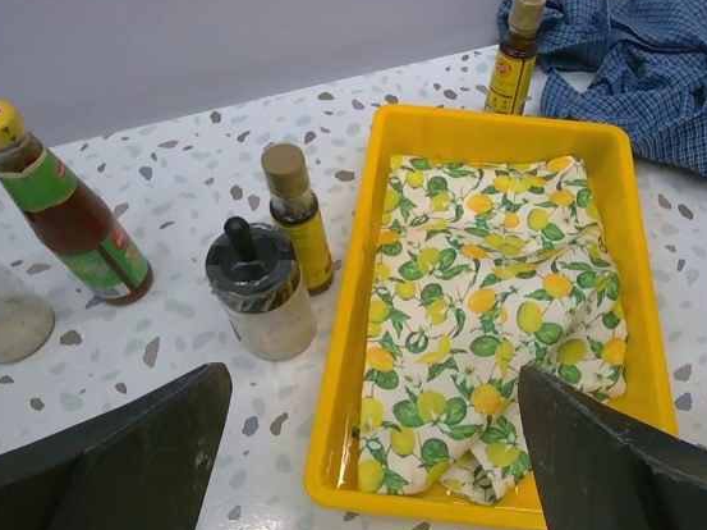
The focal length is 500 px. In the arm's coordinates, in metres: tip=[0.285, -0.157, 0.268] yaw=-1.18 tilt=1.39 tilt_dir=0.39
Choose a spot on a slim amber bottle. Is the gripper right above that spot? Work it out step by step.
Slim amber bottle: pixel (513, 69)
Going straight down, the gripper lands at: (384, 495)
Offset right in the image ≈ 0.120 m
Offset up in the image ≈ 0.378 m
Image right, in the arm's axes = (cos(yaw), sin(yaw)) = (cos(-1.18), sin(-1.18)) = (0.381, -0.925)
Image up, in the arm's axes = (-sin(yaw), cos(yaw)) = (0.925, 0.381)
Move = offset right × image right + offset up × image up = 0.120 × (0.381, -0.925) + 0.378 × (0.925, 0.381) = (0.395, 0.033) m
Goal = tip + move = (0.285, -0.157) + (0.395, 0.033) = (0.680, -0.124) m
Length of the move = √(0.395² + 0.033²) = 0.396 m
Lined up (within 0.02 m)? 0.396 ≥ 0.02, so no
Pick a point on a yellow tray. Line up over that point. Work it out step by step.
Yellow tray: pixel (425, 131)
Going straight down, the gripper lands at: (384, 495)
Offset right in the image ≈ 0.036 m
Offset up in the image ≈ 0.344 m
Image right, in the arm's axes = (cos(yaw), sin(yaw)) = (cos(-1.18), sin(-1.18)) = (0.381, -0.925)
Image up, in the arm's axes = (-sin(yaw), cos(yaw)) = (0.925, 0.381)
Move = offset right × image right + offset up × image up = 0.036 × (0.381, -0.925) + 0.344 × (0.925, 0.381) = (0.332, 0.098) m
Goal = tip + move = (0.285, -0.157) + (0.332, 0.098) = (0.617, -0.059) m
Length of the move = √(0.332² + 0.098²) = 0.346 m
Lined up to begin with (within 0.02 m)? 0.346 ≥ 0.02, so no
